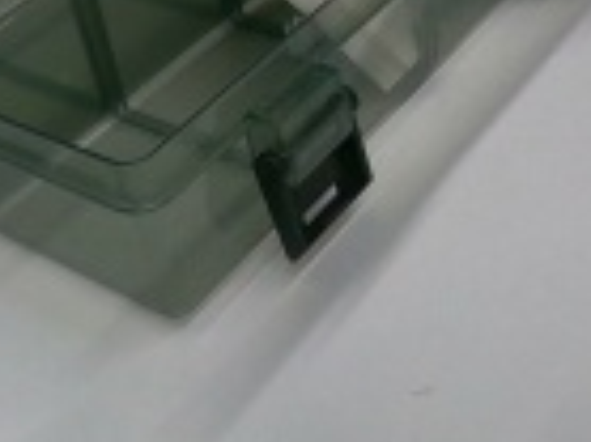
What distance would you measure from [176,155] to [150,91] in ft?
0.277

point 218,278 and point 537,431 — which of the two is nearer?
point 537,431

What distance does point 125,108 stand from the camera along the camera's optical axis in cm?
23.6

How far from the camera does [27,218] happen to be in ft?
0.634

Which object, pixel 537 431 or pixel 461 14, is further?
pixel 461 14

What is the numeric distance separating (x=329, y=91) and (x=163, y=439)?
0.073 metres

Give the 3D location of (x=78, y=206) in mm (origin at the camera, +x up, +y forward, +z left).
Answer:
(3, 174, 41)

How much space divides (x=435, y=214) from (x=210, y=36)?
3.65 inches

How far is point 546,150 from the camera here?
21.1 cm

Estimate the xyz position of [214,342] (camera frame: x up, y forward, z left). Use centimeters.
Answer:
(-2.4, 17.8, 1.6)

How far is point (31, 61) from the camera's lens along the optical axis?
0.845ft

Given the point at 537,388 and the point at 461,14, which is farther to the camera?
the point at 461,14

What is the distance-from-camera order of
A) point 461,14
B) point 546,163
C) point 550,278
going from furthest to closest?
point 461,14 → point 546,163 → point 550,278

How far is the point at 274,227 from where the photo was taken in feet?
0.654

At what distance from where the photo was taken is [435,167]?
210 millimetres

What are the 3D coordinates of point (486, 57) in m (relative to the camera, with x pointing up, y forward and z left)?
(0.040, 0.239, -0.047)

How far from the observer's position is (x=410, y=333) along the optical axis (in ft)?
0.576

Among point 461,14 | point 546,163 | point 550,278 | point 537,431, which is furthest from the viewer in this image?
point 461,14

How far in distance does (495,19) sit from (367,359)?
4.65 inches

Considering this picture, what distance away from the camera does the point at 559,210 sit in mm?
196

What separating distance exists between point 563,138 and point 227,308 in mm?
86

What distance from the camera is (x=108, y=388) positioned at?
172 mm

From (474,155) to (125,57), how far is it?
3.50 inches
